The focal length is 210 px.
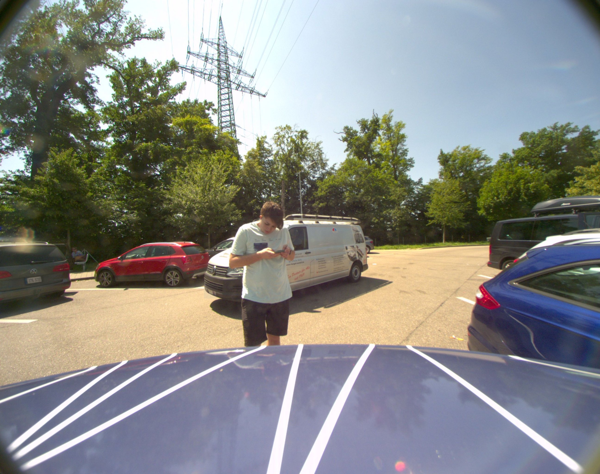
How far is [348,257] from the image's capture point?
255 inches

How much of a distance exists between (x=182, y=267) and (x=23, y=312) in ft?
11.6

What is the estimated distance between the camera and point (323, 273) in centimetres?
556

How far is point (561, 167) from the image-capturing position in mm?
43931

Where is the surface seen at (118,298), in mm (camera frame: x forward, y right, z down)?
(6233, -5407, 1758)

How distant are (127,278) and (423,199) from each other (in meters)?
40.4

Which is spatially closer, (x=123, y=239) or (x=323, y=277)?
(x=323, y=277)

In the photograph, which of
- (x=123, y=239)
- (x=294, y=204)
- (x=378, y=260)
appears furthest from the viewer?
(x=294, y=204)

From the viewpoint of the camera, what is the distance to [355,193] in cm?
3093

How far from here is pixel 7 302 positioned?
4734mm

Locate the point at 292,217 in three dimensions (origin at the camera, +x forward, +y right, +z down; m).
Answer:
(28.54, -1.22, -2.93)

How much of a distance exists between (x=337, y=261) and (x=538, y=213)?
616 centimetres

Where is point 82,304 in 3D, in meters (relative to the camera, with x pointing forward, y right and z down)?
(5.78, -6.00, 1.78)

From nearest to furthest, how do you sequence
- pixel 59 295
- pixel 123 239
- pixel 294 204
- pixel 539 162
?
pixel 59 295, pixel 123 239, pixel 294 204, pixel 539 162

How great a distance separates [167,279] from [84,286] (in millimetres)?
4181

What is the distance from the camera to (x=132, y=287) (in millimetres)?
7655

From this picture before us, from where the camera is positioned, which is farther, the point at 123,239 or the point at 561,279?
the point at 123,239

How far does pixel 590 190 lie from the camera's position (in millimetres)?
13615

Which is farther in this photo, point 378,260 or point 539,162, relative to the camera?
point 539,162

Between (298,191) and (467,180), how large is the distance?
2795 centimetres

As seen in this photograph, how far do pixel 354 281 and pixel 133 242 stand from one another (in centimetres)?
2262

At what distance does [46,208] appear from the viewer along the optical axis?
1117 cm

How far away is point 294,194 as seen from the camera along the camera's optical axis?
29417 millimetres
